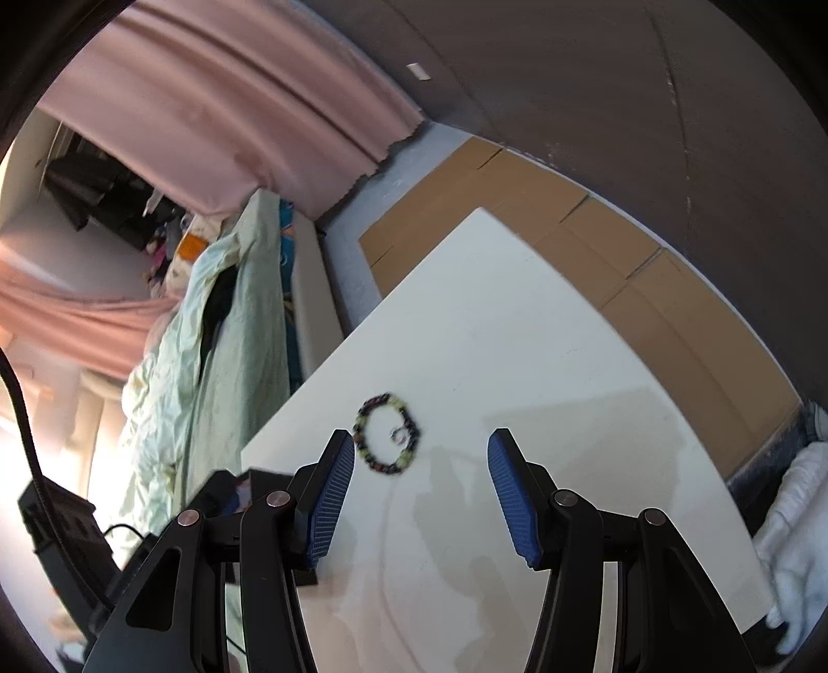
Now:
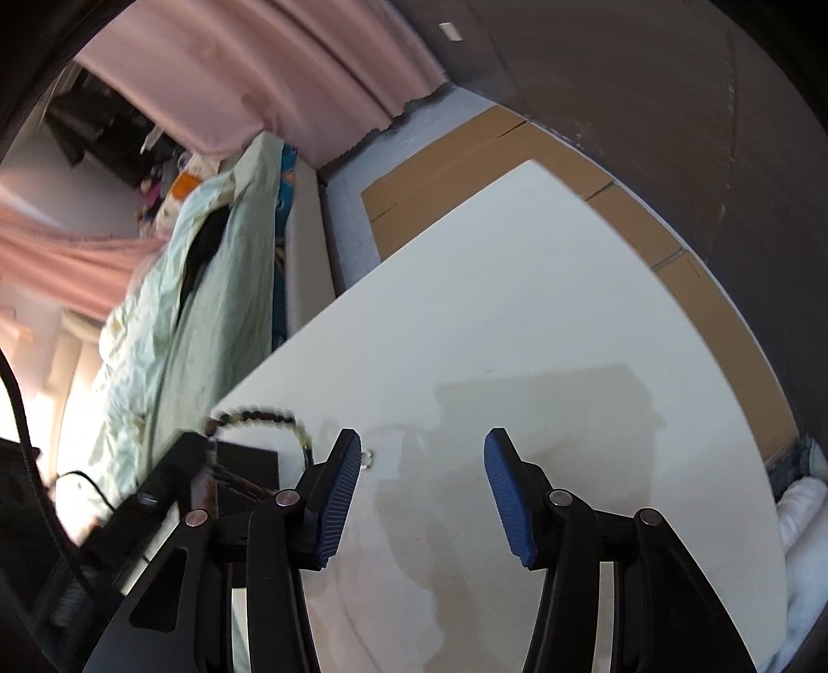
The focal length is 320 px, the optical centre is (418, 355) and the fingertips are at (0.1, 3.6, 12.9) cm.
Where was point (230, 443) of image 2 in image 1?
[262, 470]
